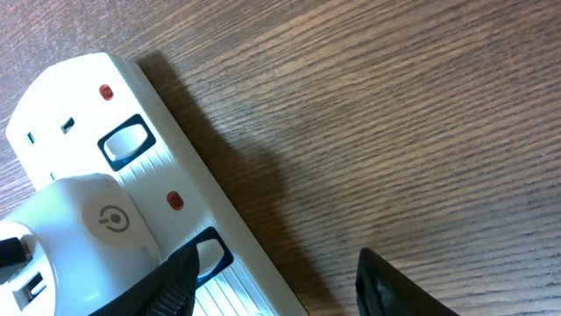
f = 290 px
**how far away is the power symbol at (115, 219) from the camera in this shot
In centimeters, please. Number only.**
9.4

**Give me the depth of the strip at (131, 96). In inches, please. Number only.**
4.5

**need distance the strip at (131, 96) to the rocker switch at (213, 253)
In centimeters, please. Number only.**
6.9

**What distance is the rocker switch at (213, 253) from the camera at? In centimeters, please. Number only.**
10.5

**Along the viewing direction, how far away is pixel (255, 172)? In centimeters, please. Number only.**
11.8

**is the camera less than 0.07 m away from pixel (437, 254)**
No.

